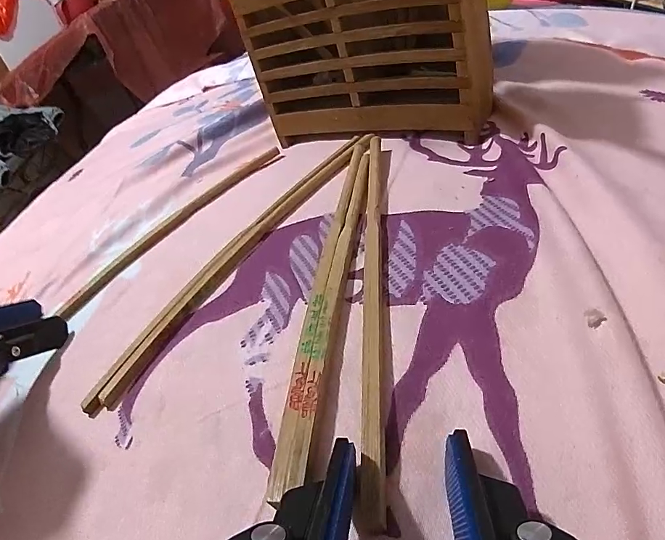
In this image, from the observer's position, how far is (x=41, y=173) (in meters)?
1.635

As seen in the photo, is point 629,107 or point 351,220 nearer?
point 351,220

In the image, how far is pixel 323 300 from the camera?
0.172 metres

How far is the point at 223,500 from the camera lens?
0.410 ft

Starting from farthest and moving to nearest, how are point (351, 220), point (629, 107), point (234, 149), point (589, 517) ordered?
point (234, 149)
point (629, 107)
point (351, 220)
point (589, 517)

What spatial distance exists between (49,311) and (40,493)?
5.42 inches

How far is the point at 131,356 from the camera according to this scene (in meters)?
0.183

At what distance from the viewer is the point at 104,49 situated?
1383mm

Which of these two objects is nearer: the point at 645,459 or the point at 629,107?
the point at 645,459

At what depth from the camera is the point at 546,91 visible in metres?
0.264

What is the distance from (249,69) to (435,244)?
1.536ft

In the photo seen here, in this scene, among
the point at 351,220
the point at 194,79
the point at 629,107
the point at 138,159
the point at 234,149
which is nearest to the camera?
the point at 351,220

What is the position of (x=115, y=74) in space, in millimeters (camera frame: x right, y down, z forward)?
(-922, -834, 1583)

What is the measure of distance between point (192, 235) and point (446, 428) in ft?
0.610

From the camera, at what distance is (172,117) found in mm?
499

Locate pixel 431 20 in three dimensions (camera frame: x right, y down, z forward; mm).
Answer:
(46, -135, 208)

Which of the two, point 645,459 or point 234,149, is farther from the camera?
point 234,149

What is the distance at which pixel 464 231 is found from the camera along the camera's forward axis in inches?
7.08

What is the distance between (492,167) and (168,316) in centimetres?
17.1

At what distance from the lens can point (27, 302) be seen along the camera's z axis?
0.213m

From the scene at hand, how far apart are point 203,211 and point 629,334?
0.237 meters

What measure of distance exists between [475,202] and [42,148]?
1.947 meters

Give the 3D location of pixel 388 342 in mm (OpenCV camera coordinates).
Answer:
(19, 25, 151)
